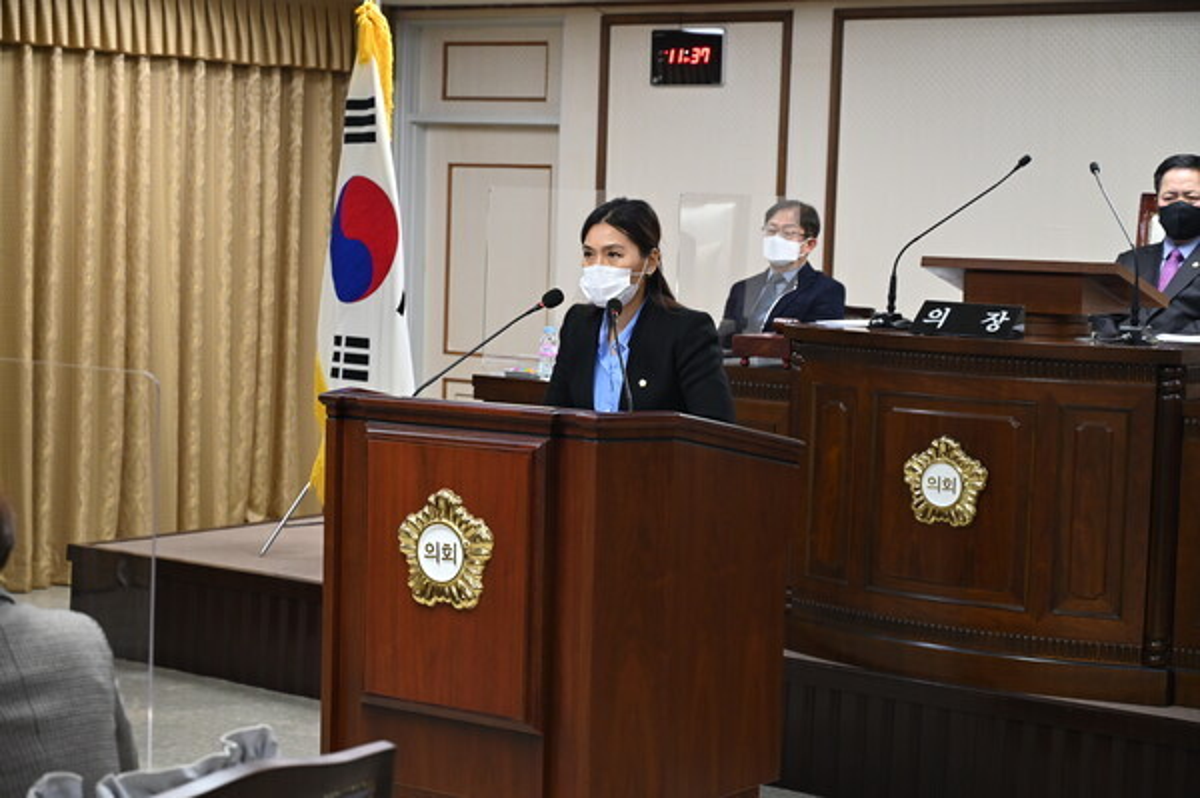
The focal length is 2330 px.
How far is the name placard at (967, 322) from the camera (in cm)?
612.1
